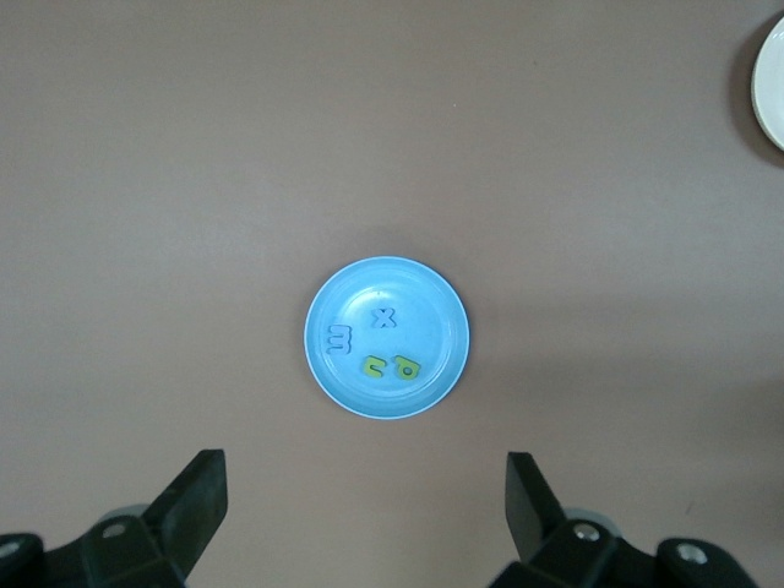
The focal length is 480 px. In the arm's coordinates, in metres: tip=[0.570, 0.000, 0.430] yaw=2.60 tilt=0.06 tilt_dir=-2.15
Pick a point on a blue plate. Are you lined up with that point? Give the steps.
Blue plate: at (387, 321)
Spot straight below the gripper: (388, 337)
Gap right in the picture ~ 0.001 m
Gap up in the picture ~ 0.020 m
Picture right, in the arm's axes = (cos(yaw), sin(yaw)) = (cos(2.60), sin(2.60)) = (-0.857, 0.516)
Picture up, in the arm's axes = (-sin(yaw), cos(yaw)) = (-0.516, -0.857)
Move = gap right * picture right + gap up * picture up = 0.001 * (-0.857, 0.516) + 0.020 * (-0.516, -0.857) = (-0.011, -0.017) m
Target = tip + move = (0.570, 0.000) + (-0.011, -0.017) = (0.559, -0.017) m
Length of the move = sqrt((-0.011)**2 + (-0.017)**2) = 0.02025 m
Lined up (within 0.02 m)? 0.02025 >= 0.02, so no
